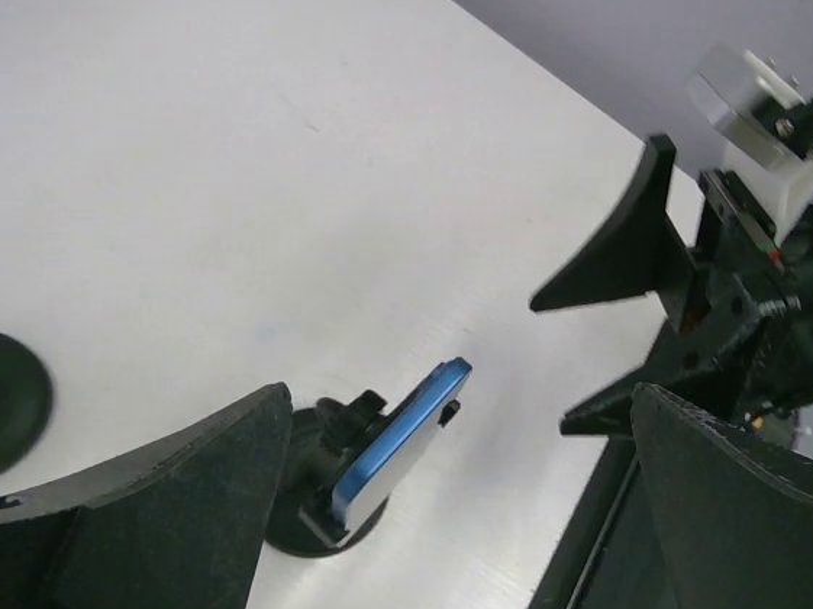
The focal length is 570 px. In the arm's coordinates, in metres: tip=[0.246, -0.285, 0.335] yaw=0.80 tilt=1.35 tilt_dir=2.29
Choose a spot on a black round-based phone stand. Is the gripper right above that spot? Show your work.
Black round-based phone stand: at (23, 376)
Going straight down, the gripper lands at: (396, 459)
Error right in the image ≈ -0.216 m
Error up in the image ≈ 0.089 m
Image right, in the arm's axes = (cos(yaw), sin(yaw)) = (cos(0.80), sin(0.80)) = (0.697, 0.717)
Image up, in the arm's axes = (-sin(yaw), cos(yaw)) = (-0.717, 0.697)
Move = error right · image right + error up · image up = -0.216 · (0.697, 0.717) + 0.089 · (-0.717, 0.697) = (-0.214, -0.093) m
New position = tip + move = (0.246, -0.285) + (-0.214, -0.093) = (0.032, -0.378) m
Distance to move = √((-0.214)² + (-0.093)²) = 0.233 m
Lined up (within 0.02 m)? 0.233 ≥ 0.02, so no
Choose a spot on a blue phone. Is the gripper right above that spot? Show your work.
Blue phone: at (429, 408)
Going straight down, the gripper lands at: (396, 459)
Error right in the image ≈ 0.012 m
Error up in the image ≈ 0.021 m
Image right, in the arm's axes = (cos(yaw), sin(yaw)) = (cos(0.80), sin(0.80)) = (0.697, 0.717)
Image up, in the arm's axes = (-sin(yaw), cos(yaw)) = (-0.717, 0.697)
Move = error right · image right + error up · image up = 0.012 · (0.697, 0.717) + 0.021 · (-0.717, 0.697) = (-0.007, 0.023) m
New position = tip + move = (0.246, -0.285) + (-0.007, 0.023) = (0.239, -0.262) m
Distance to move = √((-0.007)² + 0.023²) = 0.024 m
Lined up (within 0.02 m)? 0.024 ≥ 0.02, so no
